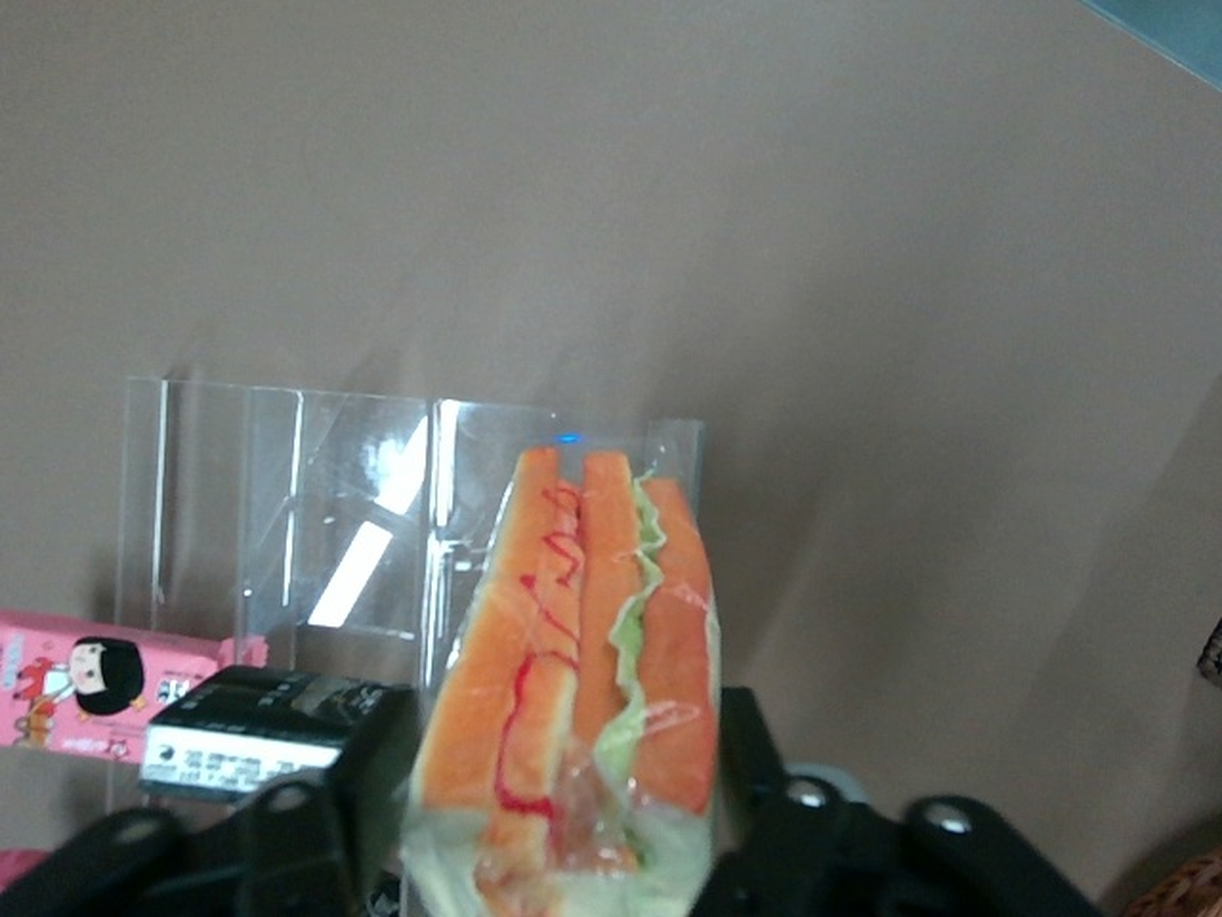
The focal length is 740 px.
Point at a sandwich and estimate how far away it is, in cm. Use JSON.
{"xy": [566, 768], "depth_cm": 12.2}
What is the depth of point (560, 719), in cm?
12.9
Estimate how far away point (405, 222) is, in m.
0.352
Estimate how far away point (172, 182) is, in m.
0.349
